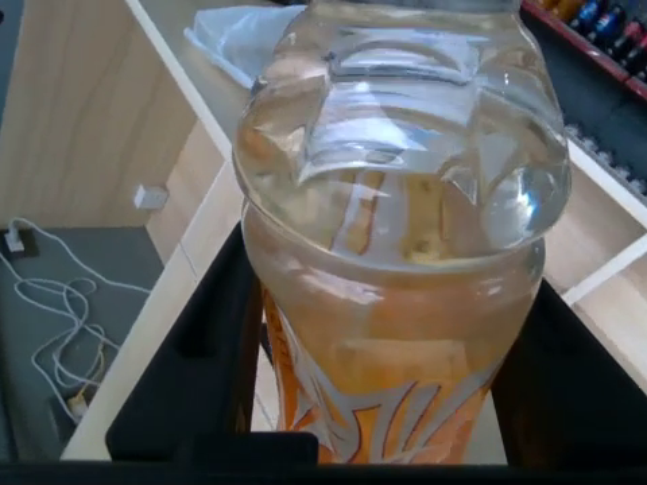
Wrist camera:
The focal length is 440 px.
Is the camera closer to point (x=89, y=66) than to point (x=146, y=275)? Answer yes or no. yes
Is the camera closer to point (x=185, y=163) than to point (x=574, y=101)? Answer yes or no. yes
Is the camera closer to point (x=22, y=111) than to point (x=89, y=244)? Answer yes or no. yes
